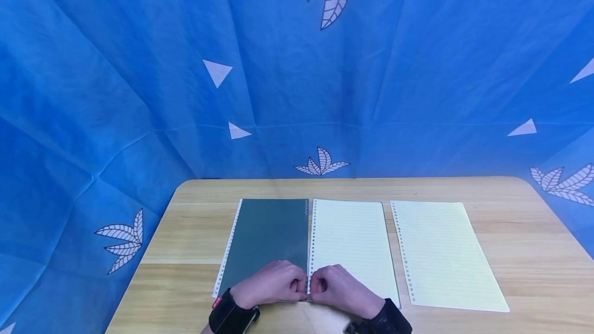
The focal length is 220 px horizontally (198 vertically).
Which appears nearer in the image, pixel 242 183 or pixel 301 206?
pixel 301 206

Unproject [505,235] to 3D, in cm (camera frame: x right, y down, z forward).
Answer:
(46.9, 17.6, 50.9)

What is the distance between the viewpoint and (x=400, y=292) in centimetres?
44.5

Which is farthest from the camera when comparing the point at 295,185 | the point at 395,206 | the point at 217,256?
the point at 295,185

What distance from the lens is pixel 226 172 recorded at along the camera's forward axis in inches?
24.96

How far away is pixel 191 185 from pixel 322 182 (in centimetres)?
39.0

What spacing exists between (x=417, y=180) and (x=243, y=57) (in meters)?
0.56

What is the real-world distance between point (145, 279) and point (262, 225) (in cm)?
27.7

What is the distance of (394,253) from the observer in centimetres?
49.6

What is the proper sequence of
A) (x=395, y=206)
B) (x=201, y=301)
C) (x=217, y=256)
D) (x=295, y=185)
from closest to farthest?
1. (x=201, y=301)
2. (x=217, y=256)
3. (x=395, y=206)
4. (x=295, y=185)

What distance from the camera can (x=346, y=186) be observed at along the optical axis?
62.3 centimetres

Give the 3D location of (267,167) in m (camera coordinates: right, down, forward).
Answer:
(-0.098, 0.000, 0.602)

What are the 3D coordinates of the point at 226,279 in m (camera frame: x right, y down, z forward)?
(-0.169, 0.272, 0.477)

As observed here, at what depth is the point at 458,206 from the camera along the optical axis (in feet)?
1.84

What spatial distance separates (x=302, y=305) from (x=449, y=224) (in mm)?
400

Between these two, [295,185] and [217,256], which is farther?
[295,185]

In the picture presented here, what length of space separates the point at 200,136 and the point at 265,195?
23.6 centimetres

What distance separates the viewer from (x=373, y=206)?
0.58m

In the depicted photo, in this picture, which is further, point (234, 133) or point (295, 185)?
point (295, 185)

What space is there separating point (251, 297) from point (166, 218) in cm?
36.9

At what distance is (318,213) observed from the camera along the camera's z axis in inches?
22.14

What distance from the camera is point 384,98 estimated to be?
41.2 cm

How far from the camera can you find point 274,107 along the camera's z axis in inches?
17.23
